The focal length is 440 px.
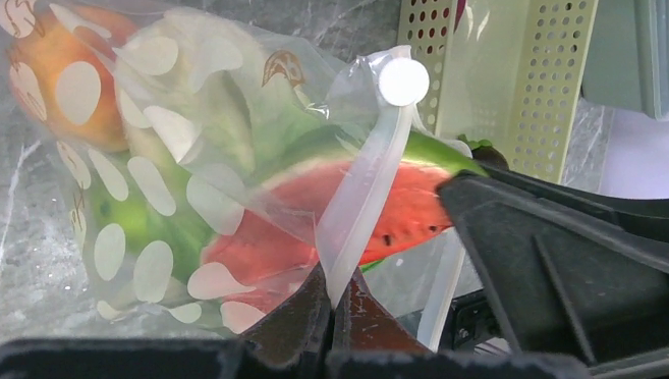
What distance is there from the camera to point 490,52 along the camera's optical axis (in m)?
0.507

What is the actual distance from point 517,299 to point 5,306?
344 millimetres

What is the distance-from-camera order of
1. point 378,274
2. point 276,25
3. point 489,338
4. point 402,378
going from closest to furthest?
1. point 402,378
2. point 276,25
3. point 378,274
4. point 489,338

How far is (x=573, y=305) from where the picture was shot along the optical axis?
150mm

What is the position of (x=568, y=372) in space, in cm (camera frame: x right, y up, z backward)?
(1.8, -1.4, -3.2)

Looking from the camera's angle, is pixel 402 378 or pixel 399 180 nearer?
pixel 402 378

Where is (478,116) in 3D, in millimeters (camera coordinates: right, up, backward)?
(171, 86, -518)

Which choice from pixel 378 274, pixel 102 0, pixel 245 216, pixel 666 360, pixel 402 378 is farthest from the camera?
pixel 378 274

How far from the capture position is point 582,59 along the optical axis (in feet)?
1.541

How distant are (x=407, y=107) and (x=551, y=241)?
0.068m

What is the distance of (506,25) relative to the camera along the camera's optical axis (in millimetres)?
510

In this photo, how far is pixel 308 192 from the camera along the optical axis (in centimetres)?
16.9

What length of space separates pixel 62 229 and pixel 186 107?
0.191 m

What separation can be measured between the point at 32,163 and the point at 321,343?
12.25 inches

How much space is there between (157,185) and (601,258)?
19.1cm

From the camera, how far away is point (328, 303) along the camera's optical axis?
10.1 centimetres

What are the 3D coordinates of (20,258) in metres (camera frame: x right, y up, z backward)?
(-0.220, -0.049, -0.317)

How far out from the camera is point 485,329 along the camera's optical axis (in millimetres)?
604

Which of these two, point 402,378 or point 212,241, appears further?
point 212,241

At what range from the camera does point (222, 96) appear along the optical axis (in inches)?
7.79

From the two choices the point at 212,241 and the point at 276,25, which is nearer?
the point at 212,241

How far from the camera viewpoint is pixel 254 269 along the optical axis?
0.628ft

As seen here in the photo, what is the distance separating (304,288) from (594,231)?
99 millimetres
